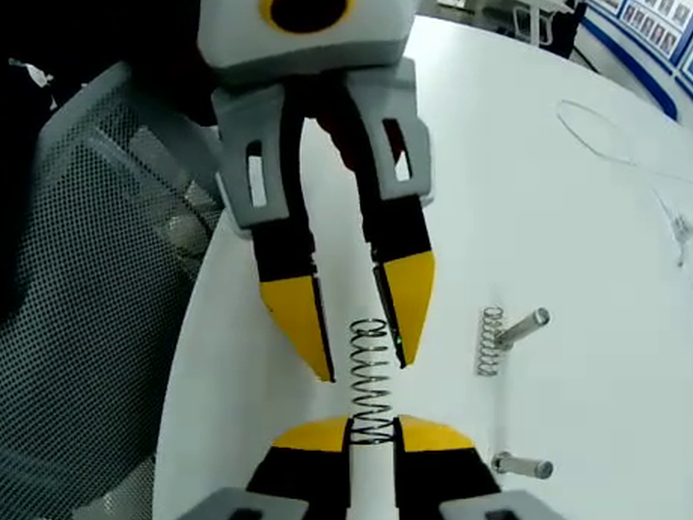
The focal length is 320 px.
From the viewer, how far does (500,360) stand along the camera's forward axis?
8.18 inches

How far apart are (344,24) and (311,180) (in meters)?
0.208

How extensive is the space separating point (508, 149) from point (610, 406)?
0.294 meters

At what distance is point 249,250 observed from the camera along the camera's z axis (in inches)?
9.94

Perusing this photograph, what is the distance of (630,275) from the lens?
0.241 metres

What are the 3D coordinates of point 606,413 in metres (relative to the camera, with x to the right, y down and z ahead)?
(0.218, 0.131, 0.178)

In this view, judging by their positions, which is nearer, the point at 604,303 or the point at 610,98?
the point at 604,303

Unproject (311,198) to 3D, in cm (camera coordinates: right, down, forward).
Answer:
(-3.2, -5.5, 27.8)

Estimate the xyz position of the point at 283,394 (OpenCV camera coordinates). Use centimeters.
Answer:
(-4.4, 9.0, 19.9)

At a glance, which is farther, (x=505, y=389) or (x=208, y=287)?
(x=208, y=287)

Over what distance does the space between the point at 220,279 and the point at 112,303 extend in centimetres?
9.3

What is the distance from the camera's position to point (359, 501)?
0.163 m

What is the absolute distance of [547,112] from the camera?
372mm

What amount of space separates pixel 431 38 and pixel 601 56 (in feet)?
11.018

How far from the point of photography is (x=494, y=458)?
17.2cm

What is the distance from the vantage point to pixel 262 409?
0.194 m

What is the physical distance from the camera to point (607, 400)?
7.23 inches

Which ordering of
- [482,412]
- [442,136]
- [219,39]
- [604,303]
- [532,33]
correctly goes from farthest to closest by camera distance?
[532,33], [442,136], [604,303], [482,412], [219,39]

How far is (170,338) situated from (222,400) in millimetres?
86

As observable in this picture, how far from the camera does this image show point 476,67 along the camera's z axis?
42.3cm

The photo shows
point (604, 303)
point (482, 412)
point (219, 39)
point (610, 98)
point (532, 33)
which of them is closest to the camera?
point (219, 39)

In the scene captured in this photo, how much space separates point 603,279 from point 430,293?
0.252 meters

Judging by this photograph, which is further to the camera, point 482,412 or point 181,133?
point 181,133
